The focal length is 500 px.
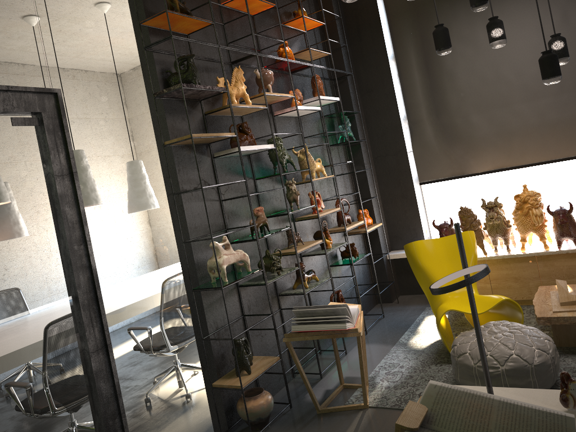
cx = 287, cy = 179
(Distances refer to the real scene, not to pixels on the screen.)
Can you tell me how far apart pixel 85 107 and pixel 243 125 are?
1264 mm

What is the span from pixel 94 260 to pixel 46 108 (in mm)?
893

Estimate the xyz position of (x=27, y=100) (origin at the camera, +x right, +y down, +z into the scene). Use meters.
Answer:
(-1.41, -0.43, 2.69)

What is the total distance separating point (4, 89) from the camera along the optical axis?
2572 millimetres

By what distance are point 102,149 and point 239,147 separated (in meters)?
1.01

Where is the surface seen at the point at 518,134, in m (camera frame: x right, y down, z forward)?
(2.45, -0.48, 5.27)

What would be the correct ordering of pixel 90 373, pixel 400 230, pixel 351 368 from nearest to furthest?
pixel 90 373
pixel 351 368
pixel 400 230

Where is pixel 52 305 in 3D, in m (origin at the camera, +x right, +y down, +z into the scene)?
(-1.25, 0.67, 2.64)

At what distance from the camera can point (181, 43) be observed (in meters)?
3.74

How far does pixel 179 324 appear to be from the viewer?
3340mm

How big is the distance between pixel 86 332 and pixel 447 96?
443cm

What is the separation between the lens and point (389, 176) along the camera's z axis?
19.8ft

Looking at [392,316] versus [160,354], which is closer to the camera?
[160,354]

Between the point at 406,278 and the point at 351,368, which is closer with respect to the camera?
the point at 351,368

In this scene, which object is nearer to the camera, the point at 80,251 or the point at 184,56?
the point at 80,251

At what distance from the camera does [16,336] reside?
2.46m

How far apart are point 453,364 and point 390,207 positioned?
2805mm

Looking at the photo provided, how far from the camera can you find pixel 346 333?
3.39 m

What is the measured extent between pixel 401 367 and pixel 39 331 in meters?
2.72

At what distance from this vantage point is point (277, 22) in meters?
5.04

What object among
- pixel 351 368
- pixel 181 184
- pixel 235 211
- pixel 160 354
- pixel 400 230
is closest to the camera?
pixel 160 354

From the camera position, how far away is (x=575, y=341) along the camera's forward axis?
12.3ft

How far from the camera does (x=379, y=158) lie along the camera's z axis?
609 centimetres
